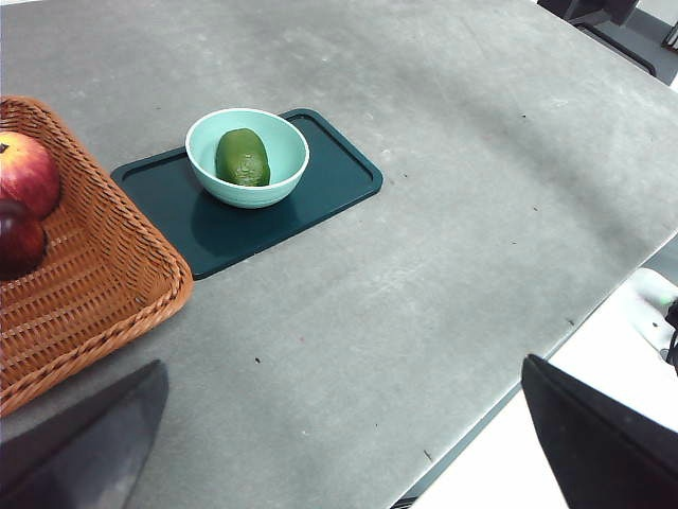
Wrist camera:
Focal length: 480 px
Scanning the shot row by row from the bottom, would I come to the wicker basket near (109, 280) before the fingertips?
no
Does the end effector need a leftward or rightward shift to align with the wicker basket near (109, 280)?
left
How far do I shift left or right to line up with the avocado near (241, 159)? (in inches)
4.2 in left
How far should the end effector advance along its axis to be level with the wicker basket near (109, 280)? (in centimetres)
approx. 27.7 cm
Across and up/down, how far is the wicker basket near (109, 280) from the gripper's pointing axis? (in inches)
8.1 in left / 3.7 in down
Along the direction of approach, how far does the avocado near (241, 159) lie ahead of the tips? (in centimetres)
approx. 37.8 cm
